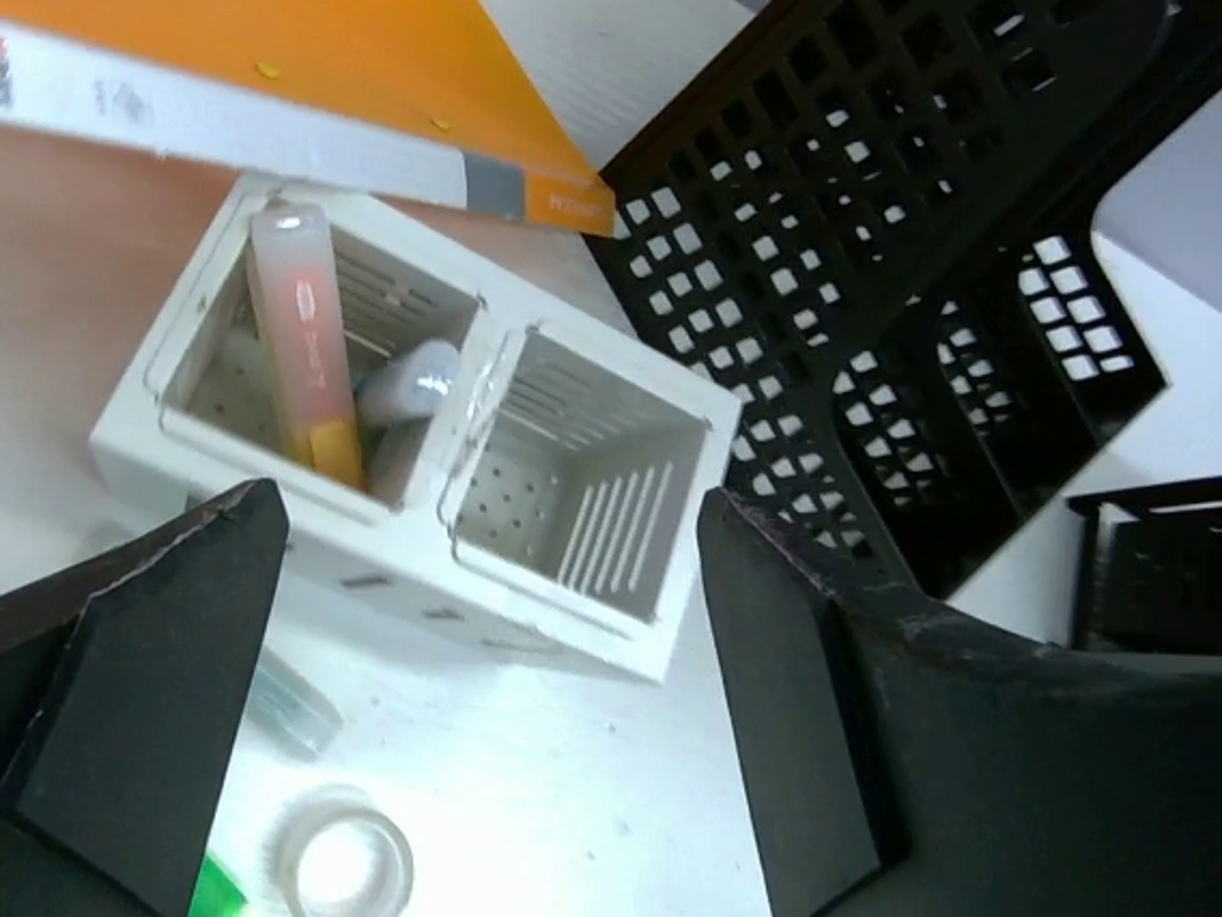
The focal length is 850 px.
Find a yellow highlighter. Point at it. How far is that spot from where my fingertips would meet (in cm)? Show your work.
Where the fingertips would meet: pixel (486, 504), depth ≈ 14.9 cm
Yellow highlighter: pixel (291, 276), depth ≈ 25.7 cm
Ahead = object depth − fingertip depth = 25.7 − 14.9 = 10.8 cm
Right of the fingertips ≈ -6.3 cm
Down from the fingertips ≈ -5.7 cm
Straight-line distance = √(ahead² + right² + down²) = √(10.8² + (-6.3)² + (-5.7)²) = 13.7 cm
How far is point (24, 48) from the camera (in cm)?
18.1
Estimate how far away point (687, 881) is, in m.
0.396
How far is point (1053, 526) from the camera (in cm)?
55.1
